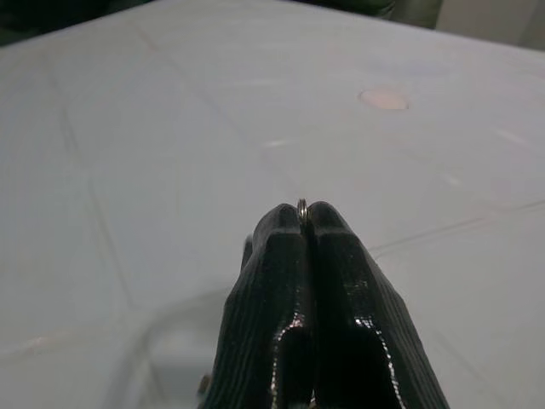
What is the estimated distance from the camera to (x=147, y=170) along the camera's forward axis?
0.210 m

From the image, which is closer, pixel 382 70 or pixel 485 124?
pixel 485 124

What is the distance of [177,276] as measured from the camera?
0.496 feet

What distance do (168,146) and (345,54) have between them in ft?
1.011

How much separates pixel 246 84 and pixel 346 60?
0.532ft

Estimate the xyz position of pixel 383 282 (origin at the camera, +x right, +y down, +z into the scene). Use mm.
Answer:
(22, 16, 66)

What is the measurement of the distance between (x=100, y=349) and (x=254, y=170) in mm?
131

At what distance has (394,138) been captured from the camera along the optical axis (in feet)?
0.890

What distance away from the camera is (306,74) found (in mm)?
367

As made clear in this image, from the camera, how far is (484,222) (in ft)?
0.653

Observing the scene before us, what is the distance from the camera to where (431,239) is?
0.184m

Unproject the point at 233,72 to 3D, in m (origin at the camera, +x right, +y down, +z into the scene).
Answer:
(-0.038, -0.131, 0.351)

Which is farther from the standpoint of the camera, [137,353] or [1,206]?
[1,206]

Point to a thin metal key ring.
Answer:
(301, 203)

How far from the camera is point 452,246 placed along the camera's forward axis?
0.181m

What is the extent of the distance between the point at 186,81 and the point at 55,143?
0.452 ft

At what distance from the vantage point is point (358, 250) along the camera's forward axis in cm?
7.0
